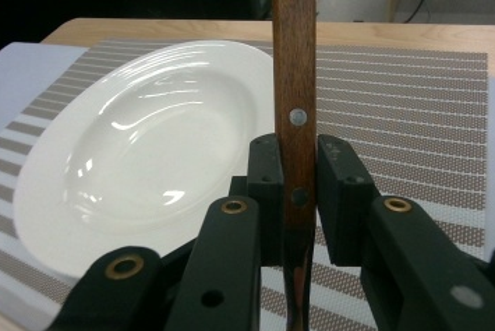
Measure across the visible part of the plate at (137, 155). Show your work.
True size: about 21.1 cm
Edges: (52, 267), (235, 41)
Size in the image = sqrt((235 - 52)^2 + (267 - 41)^2) = 291 px
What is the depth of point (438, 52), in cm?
26.1
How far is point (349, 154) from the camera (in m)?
0.090
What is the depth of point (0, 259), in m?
0.228
